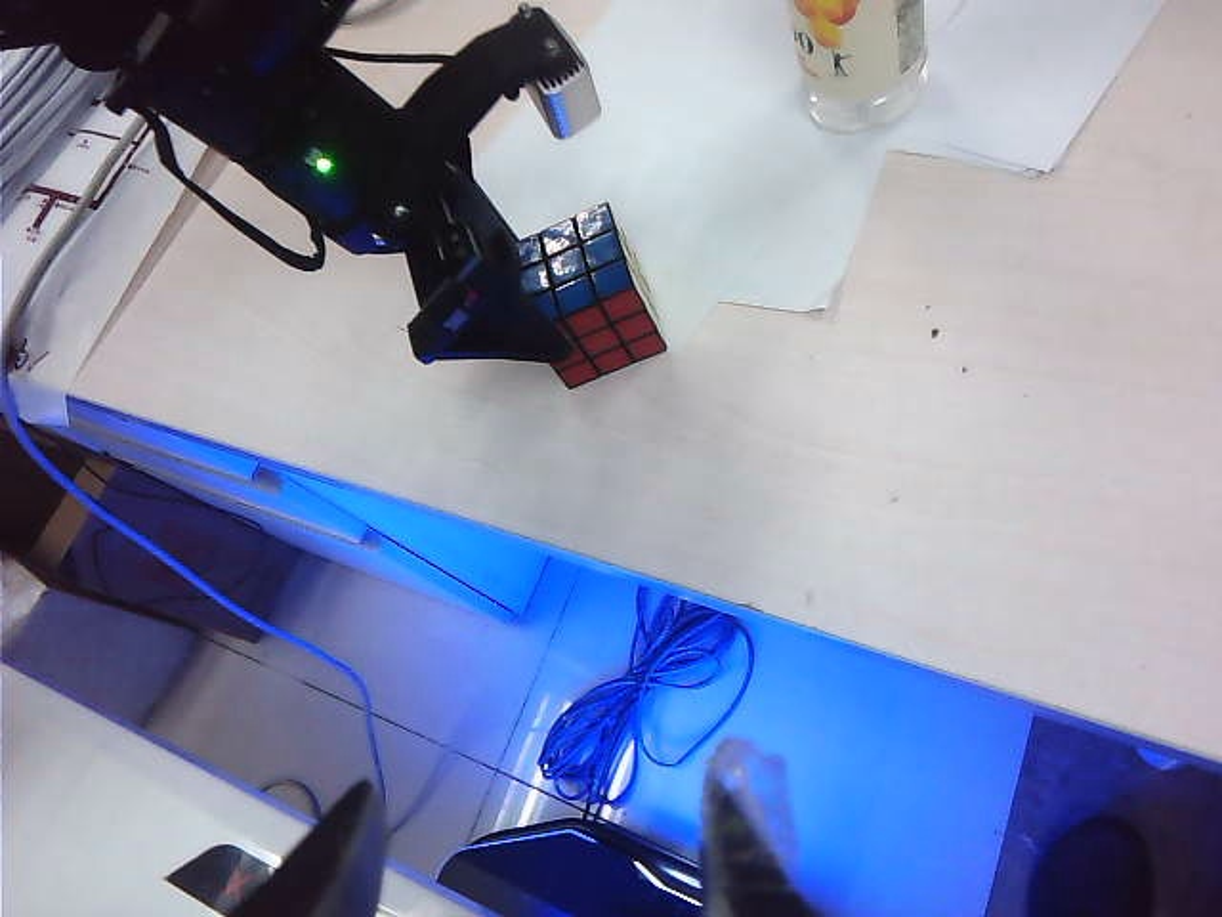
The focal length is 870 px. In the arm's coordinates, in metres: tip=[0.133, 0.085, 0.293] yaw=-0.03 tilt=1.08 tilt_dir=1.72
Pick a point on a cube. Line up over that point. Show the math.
Cube: pixel (594, 295)
Where the gripper would land: (838, 897)
Error right in the image ≈ -0.078 m
Error up in the image ≈ 0.248 m
Image right, in the arm's axes = (cos(yaw), sin(yaw)) = (cos(-0.03), sin(-0.03)) = (1.000, -0.030)
Image up, in the arm's axes = (-sin(yaw), cos(yaw)) = (0.030, 1.000)
Move = error right * image right + error up * image up = -0.078 * (1.000, -0.030) + 0.248 * (0.030, 1.000) = (-0.071, 0.250) m
Target = tip + move = (0.133, 0.085) + (-0.071, 0.250) = (0.062, 0.335) m
Length of the move = sqrt((-0.071)^2 + 0.250^2) = 0.260 m
Already lined up (within 0.02 m)? 0.260 >= 0.02, so no
